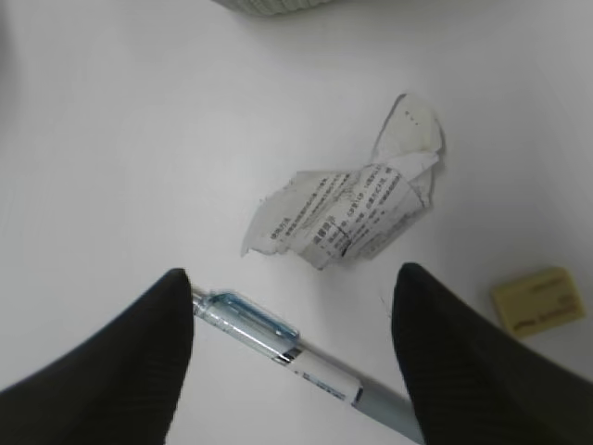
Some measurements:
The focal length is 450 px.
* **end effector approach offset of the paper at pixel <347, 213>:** 0.05 m
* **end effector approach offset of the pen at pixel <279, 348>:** 0.06 m
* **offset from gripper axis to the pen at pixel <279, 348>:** 0.01 m left; 0.07 m down
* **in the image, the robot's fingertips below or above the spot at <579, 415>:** above
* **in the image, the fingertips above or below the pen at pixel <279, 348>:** above
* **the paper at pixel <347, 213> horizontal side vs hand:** right
